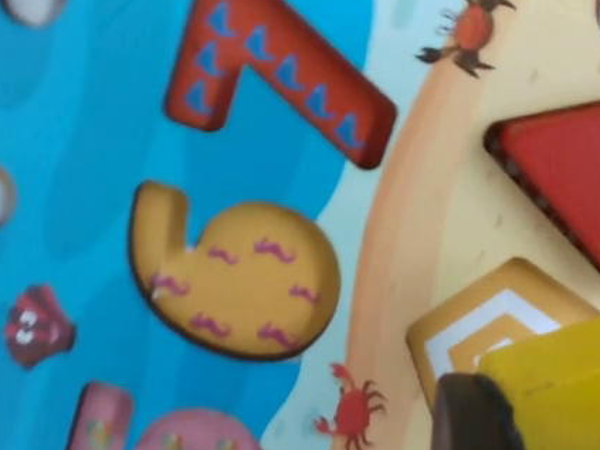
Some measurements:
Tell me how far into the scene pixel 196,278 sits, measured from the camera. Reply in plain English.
About 152 mm from the camera.
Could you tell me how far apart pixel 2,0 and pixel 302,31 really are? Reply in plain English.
Just about 50 mm.
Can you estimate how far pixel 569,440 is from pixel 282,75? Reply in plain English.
Roughly 72 mm.
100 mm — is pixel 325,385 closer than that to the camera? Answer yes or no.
no
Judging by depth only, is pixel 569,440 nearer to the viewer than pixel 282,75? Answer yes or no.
yes
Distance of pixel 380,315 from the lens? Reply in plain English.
Maybe 147 mm.
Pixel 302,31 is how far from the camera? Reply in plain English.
Depth: 141 mm.
